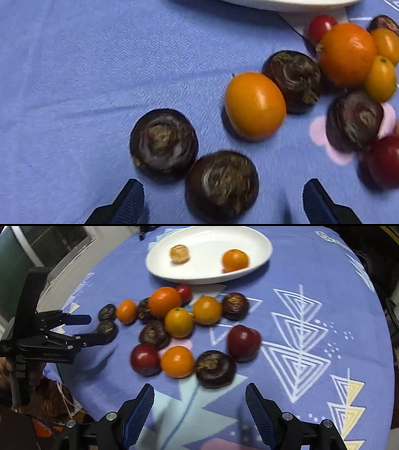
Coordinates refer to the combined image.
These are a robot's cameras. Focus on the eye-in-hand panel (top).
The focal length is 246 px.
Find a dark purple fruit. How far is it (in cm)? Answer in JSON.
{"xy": [222, 185], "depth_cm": 12.1}
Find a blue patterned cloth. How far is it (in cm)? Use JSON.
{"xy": [47, 49], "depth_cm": 17.4}
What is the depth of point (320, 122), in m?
0.162
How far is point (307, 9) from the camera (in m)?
0.170
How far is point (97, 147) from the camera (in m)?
0.147
